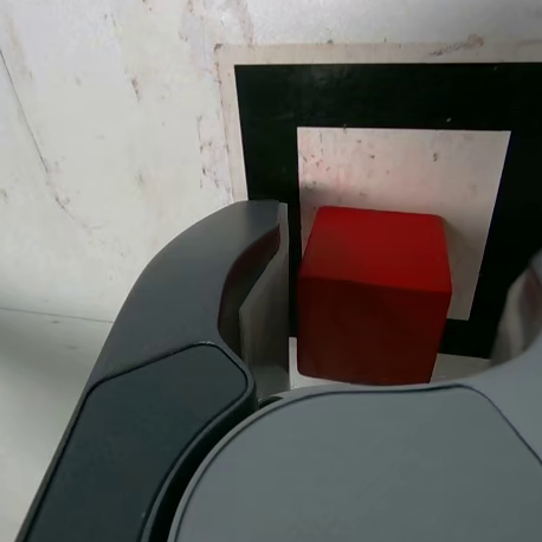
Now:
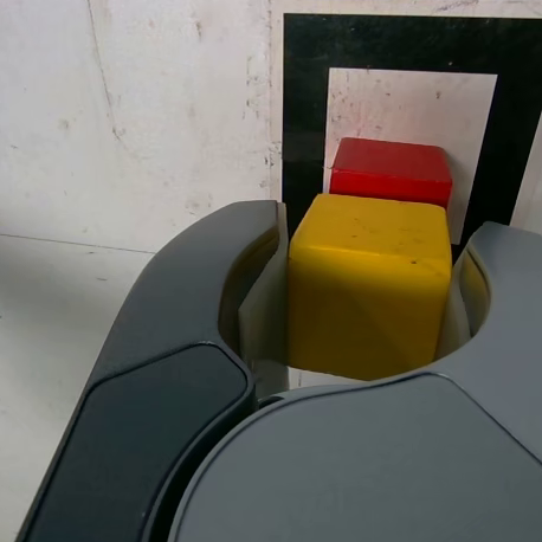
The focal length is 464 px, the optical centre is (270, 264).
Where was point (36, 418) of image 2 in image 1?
[29, 468]
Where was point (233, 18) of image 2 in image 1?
[174, 72]
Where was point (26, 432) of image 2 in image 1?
[22, 480]
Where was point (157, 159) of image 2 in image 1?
[110, 228]
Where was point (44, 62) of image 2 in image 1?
out of view
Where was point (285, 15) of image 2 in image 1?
[237, 68]
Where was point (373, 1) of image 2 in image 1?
[345, 47]
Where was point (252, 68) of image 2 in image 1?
[204, 130]
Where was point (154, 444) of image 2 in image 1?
on the gripper
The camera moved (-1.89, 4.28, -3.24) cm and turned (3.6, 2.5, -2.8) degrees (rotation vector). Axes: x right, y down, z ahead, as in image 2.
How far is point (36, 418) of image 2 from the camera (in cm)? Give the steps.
In image 1: (29, 468)
Lens distortion: small
Corrected for the turn = (29, 468) rotated by (-3.6, -2.5, 2.8) degrees = (-16, 496)
Shift in y = 496 - 418 = 78 px
Pixels from centre = 496 - 264 = 232 px
Depth = (focal length * move down - pixels from centre * move ahead) / shift = (464 * 4.28 - 232 * (-3.24)) / 78 = (1985.92 - (-751.68)) / 78 = 2737.6 / 78 = 35.1 cm
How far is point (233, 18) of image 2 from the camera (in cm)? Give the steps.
In image 1: (174, 72)
Lens distortion: small
Corrected for the turn = (174, 72) rotated by (-3.6, -2.5, 2.8) degrees = (164, 99)
Shift in y = 99 - 18 = 81 px
Pixels from centre = 99 - 264 = -165 px
Depth = (focal length * move down - pixels from centre * move ahead) / shift = (464 * 4.28 - (-165) * (-3.24)) / 81 = (1985.92 - 534.6) / 81 = 1451.32 / 81 = 17.9 cm
